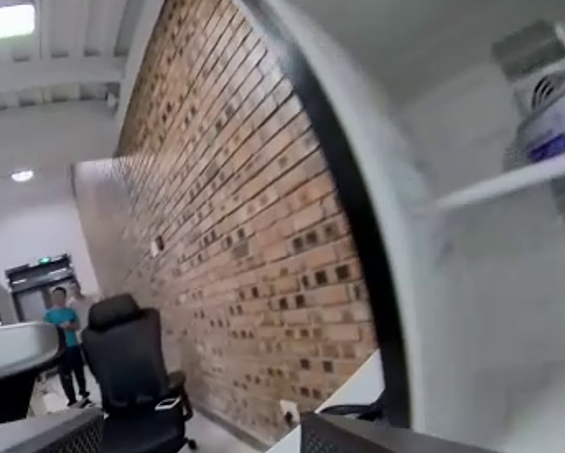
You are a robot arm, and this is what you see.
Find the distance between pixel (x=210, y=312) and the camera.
Around 128.2 cm.
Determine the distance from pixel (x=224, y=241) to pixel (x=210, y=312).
Around 47.2 cm.
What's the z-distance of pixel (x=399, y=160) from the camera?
Around 16.9 cm.
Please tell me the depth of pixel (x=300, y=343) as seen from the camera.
Around 87.1 cm.
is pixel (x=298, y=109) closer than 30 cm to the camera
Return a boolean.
False
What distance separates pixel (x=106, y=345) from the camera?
Around 106.5 cm.
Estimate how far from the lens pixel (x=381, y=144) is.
Around 15.7 cm.
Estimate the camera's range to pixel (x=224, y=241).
Around 109.9 cm.
